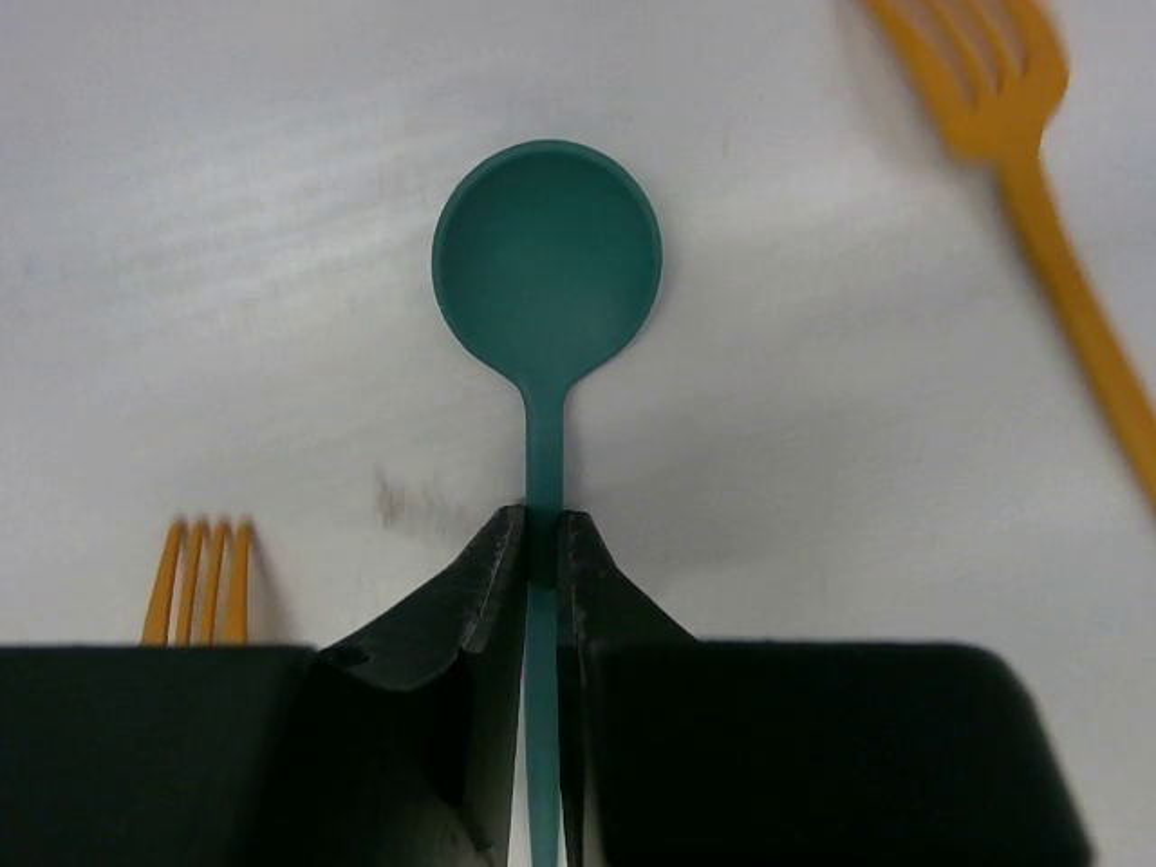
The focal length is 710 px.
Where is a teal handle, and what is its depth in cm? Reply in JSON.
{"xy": [544, 410], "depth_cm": 13.6}
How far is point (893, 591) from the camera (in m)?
0.147
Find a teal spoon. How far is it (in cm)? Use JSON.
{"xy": [548, 244], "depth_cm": 12.2}
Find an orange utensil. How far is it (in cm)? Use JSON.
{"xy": [235, 618], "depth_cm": 14.3}
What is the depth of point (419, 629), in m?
0.083
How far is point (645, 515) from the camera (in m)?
0.144
